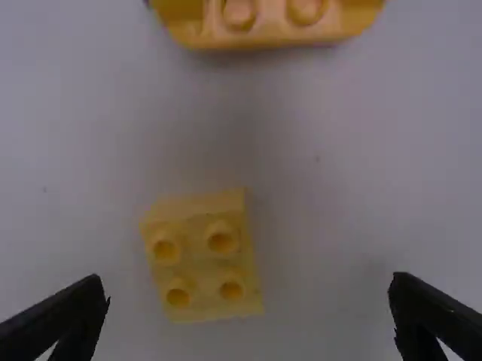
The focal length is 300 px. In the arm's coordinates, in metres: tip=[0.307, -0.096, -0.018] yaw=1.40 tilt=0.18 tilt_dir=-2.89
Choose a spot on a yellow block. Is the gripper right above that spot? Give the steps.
Yellow block: pixel (205, 259)
Going straight down, the gripper lands at: (248, 289)
Offset right in the picture ≈ -0.012 m
Offset up in the picture ≈ 0.013 m
Picture right, in the arm's axes = (cos(yaw), sin(yaw)) = (cos(1.40), sin(1.40)) = (0.170, 0.985)
Picture up, in the arm's axes = (-sin(yaw), cos(yaw)) = (-0.985, 0.170)
Move = offset right * picture right + offset up * picture up = -0.012 * (0.170, 0.985) + 0.013 * (-0.985, 0.170) = (-0.015, -0.010) m
Goal = tip + move = (0.307, -0.096) + (-0.015, -0.010) = (0.292, -0.106) m
Length of the move = sqrt((-0.015)^2 + (-0.010)^2) = 0.018 m
Lined up (within 0.02 m)? 0.018 < 0.02, so yes
